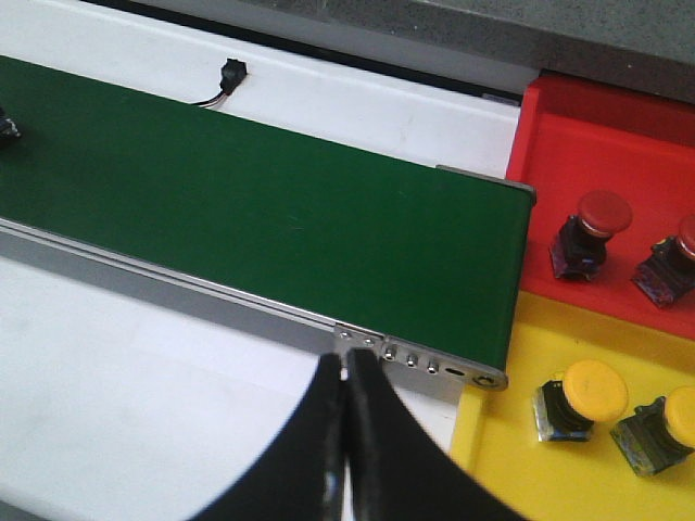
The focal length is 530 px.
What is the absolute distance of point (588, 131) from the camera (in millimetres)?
529

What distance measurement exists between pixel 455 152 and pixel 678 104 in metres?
0.201

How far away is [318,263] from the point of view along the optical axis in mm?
368

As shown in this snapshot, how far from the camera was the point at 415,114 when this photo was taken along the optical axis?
21.47 inches

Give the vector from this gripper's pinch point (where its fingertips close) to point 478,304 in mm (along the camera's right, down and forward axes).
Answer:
(85, 5, 236)

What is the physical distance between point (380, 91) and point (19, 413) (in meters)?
0.428

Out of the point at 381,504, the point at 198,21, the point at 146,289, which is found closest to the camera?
the point at 381,504

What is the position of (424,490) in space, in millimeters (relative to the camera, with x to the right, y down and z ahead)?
(10, 29, 66)

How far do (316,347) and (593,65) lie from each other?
34.9cm

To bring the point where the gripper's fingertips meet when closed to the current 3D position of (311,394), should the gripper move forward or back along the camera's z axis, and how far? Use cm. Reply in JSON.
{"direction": "back", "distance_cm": 2.4}

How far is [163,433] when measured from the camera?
1.216ft

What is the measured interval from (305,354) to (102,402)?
146 millimetres

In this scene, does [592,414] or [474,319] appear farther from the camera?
[474,319]

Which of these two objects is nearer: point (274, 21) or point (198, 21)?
point (274, 21)

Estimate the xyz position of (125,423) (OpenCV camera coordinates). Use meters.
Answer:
(-0.152, 0.122, 0.374)

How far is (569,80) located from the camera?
506mm

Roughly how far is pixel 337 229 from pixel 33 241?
0.217 meters

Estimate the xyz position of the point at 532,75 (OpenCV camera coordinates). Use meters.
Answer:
(0.181, -0.166, 0.518)

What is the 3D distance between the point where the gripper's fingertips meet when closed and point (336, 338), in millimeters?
243

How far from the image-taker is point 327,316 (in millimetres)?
346

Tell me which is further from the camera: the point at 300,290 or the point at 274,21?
the point at 274,21

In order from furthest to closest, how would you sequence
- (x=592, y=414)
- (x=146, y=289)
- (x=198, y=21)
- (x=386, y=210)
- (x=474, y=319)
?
(x=198, y=21)
(x=146, y=289)
(x=386, y=210)
(x=474, y=319)
(x=592, y=414)

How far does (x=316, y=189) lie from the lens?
40.3cm

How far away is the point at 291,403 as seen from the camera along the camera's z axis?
385mm

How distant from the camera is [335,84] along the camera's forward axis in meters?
0.568

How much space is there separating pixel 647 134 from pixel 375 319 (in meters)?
0.360

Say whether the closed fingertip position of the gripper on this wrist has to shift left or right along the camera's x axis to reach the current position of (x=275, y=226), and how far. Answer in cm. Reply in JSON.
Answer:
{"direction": "left", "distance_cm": 5.3}
